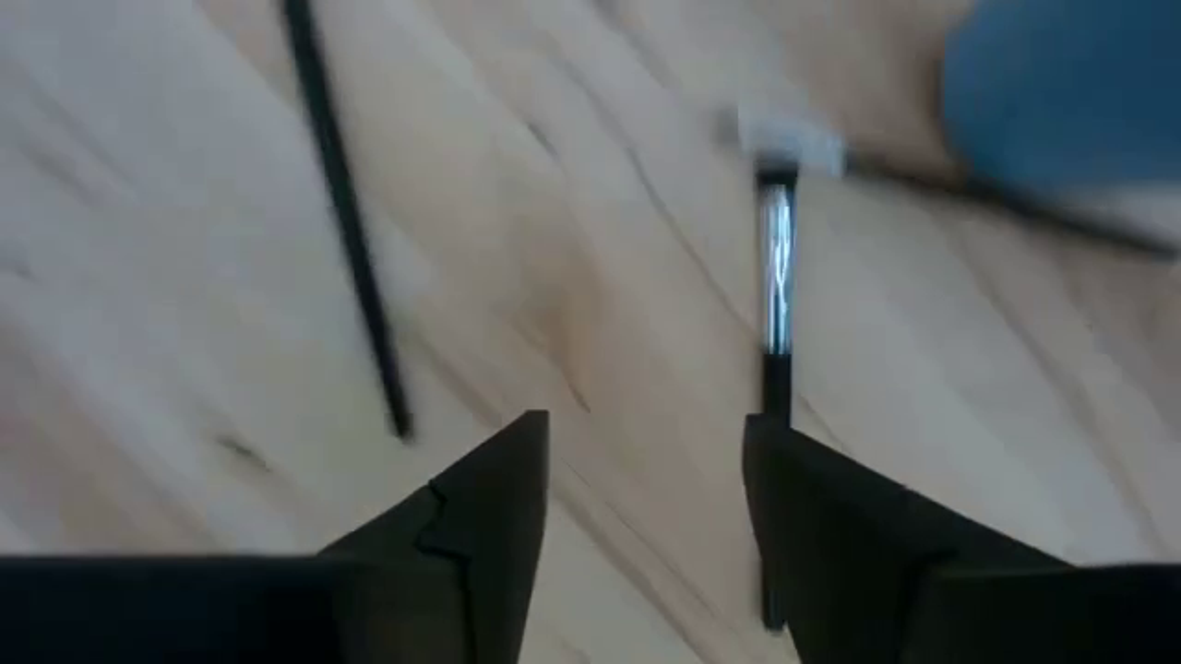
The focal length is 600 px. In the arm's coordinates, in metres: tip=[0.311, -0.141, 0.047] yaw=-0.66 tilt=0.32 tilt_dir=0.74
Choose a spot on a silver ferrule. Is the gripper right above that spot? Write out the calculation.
Silver ferrule: at (775, 240)
Where the gripper would land: (616, 392)
Offset right in the picture ~ 0.044 m
Offset up in the picture ~ 0.042 m
Picture right, in the arm's axes = (cos(yaw), sin(yaw)) = (cos(-0.66), sin(-0.66)) = (0.790, -0.613)
Picture up, in the arm's axes = (-sin(yaw), cos(yaw)) = (0.613, 0.790)
Move = offset right * picture right + offset up * picture up = 0.044 * (0.790, -0.613) + 0.042 * (0.613, 0.790) = (0.061, 0.006) m
Goal = tip + move = (0.311, -0.141) + (0.061, 0.006) = (0.372, -0.135) m
Distance to move = sqrt(0.061**2 + 0.006**2) = 0.061 m
Lined up (within 0.02 m)? 0.061 >= 0.02, so no
